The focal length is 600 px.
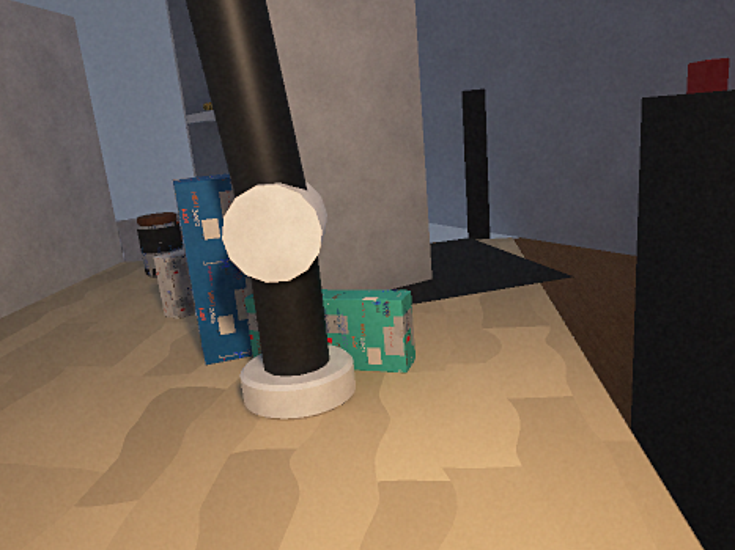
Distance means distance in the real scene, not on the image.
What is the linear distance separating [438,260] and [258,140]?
2.101ft

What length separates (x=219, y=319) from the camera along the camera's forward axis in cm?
68.8

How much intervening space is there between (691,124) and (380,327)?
0.649 meters

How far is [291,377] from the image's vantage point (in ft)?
1.805

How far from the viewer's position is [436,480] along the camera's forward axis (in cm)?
43.3

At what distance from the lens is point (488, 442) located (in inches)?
18.77

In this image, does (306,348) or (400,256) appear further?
(400,256)

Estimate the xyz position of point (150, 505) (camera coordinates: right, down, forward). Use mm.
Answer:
(-159, 168, 436)

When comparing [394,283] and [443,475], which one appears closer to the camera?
[443,475]

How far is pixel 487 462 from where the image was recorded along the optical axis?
449mm

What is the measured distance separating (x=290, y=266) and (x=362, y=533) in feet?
0.745

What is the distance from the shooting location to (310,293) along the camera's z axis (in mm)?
547

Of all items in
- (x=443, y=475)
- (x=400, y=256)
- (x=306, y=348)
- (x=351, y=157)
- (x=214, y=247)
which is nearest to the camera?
(x=443, y=475)

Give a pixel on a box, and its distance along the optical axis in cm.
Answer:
[213,267], 67.4 cm

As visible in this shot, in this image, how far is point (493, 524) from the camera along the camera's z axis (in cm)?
38.1

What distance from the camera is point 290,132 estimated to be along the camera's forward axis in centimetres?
52.0

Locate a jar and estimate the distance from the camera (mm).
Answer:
(158, 238), 1136 mm

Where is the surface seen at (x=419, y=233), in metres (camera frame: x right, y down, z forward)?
(0.082, -0.066, 0.946)

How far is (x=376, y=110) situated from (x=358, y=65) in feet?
0.221
